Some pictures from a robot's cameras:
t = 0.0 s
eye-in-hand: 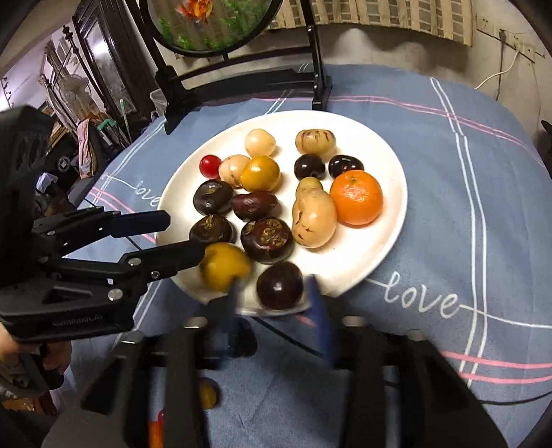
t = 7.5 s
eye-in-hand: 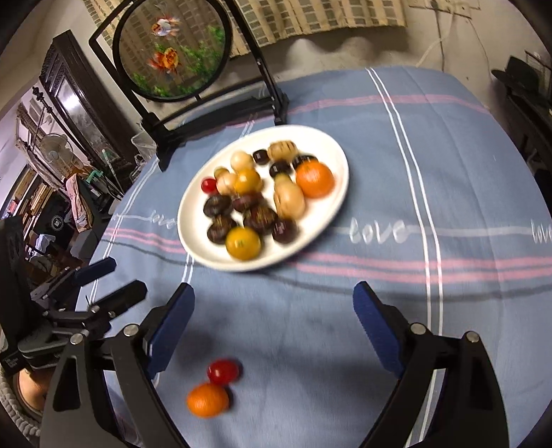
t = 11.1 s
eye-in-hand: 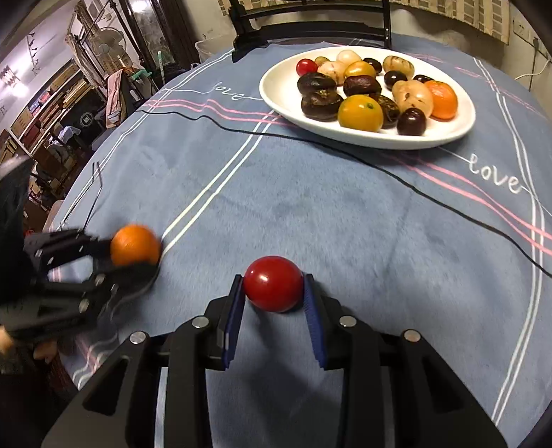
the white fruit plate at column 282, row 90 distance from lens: 9.1 inches.
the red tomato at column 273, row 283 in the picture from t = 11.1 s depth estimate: 4.2 inches.
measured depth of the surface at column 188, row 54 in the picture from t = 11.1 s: 42.8 inches.
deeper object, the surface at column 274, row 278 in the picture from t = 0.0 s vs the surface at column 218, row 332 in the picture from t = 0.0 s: The surface at column 274, row 278 in the picture from t = 0.0 s.
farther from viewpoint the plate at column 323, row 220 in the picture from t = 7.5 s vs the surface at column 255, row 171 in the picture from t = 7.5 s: The surface at column 255, row 171 in the picture from t = 7.5 s.
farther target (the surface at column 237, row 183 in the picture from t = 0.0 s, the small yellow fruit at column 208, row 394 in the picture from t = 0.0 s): The surface at column 237, row 183 in the picture from t = 0.0 s.
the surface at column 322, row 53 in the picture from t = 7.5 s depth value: 30.3 inches.
